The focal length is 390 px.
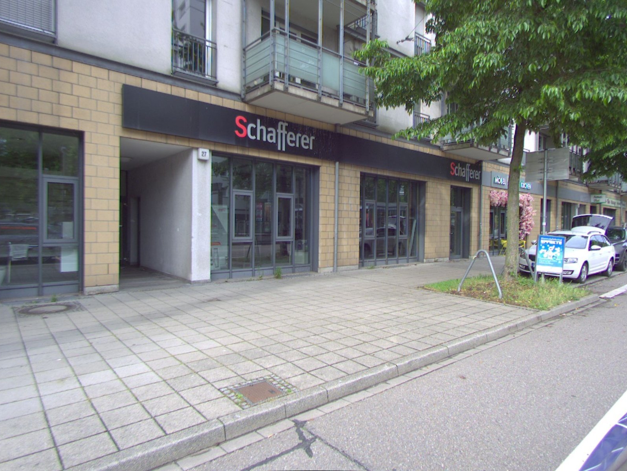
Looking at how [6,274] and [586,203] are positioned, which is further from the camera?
[586,203]

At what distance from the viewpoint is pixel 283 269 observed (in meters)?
10.8

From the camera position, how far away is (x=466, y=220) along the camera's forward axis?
55.6 ft

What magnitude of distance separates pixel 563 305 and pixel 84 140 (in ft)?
31.3

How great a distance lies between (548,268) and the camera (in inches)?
376

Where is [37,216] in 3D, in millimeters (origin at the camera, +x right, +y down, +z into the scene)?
(-5082, -340, 7174)

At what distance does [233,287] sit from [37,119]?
4.60m

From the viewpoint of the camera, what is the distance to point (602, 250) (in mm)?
12125

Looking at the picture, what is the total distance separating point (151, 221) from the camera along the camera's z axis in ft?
35.5

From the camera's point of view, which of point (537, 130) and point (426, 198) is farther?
point (426, 198)

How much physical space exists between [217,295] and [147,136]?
3463 mm

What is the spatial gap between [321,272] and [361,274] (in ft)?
3.78

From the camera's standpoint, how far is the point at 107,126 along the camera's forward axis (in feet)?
24.6

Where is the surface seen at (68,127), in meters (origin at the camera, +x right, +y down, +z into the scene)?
(-4.46, -1.89, 7.10)

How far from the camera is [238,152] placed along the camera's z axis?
936cm

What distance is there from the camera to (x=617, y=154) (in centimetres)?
2089

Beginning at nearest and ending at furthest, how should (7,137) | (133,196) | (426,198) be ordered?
(7,137), (133,196), (426,198)

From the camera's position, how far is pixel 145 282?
8.73 meters

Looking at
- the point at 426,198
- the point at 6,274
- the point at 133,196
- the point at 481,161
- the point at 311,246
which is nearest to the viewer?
the point at 6,274

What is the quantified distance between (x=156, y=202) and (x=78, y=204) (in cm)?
303

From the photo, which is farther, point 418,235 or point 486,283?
point 418,235

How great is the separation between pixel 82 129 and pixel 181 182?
2.41 m

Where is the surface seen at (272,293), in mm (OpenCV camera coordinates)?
(-818, 1128, 7852)
